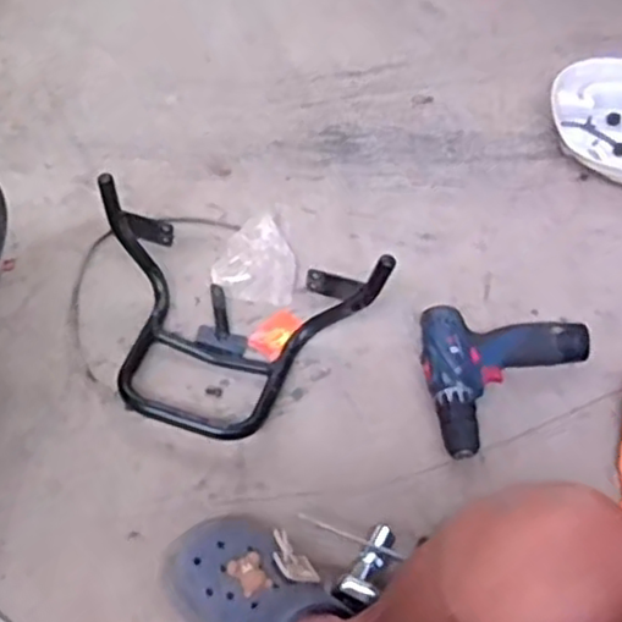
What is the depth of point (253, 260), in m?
1.06
